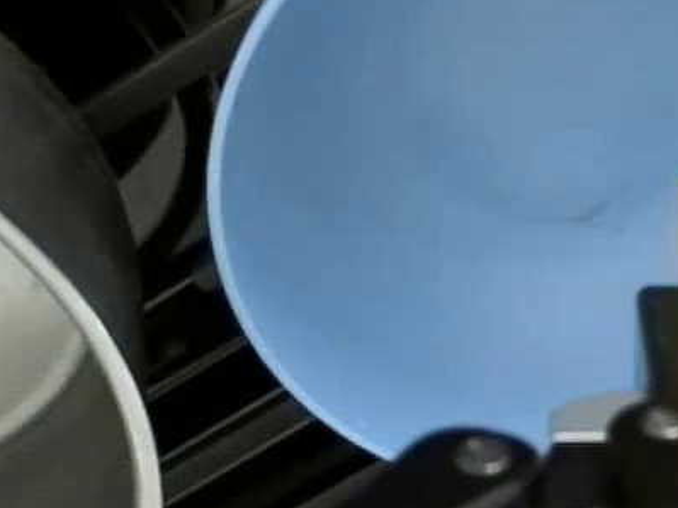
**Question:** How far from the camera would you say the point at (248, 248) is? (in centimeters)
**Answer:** The camera is 27.3 centimeters from the point at (248, 248).

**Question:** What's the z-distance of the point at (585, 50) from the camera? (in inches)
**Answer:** 12.1 inches from the camera.

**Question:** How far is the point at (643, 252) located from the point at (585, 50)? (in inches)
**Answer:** 2.5 inches or so.

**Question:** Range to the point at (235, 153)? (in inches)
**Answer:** 10.1 inches or so.

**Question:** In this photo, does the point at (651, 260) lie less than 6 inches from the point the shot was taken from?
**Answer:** no

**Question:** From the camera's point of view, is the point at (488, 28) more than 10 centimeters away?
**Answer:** yes

